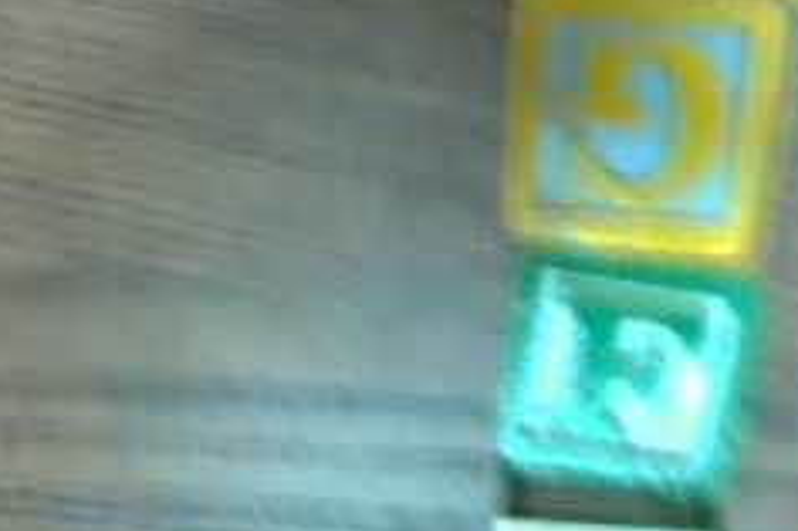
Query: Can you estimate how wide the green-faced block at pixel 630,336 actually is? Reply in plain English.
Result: Around 2.8 centimeters across.
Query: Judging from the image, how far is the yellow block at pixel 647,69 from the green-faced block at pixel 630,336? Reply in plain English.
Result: Looks like 3.1 centimeters.
